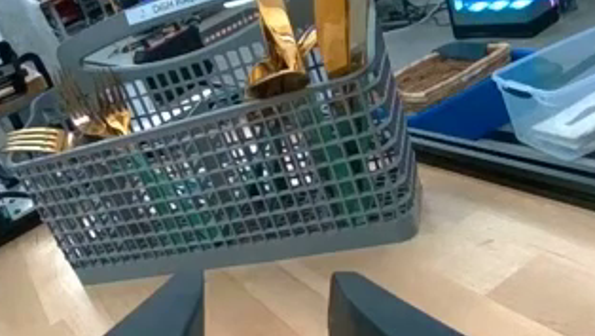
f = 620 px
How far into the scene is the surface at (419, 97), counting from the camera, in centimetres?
around 267.4 centimetres
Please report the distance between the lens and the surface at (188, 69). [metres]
around 0.506 metres
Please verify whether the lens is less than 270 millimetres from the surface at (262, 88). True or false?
false
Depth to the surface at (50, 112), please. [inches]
around 20.6 inches
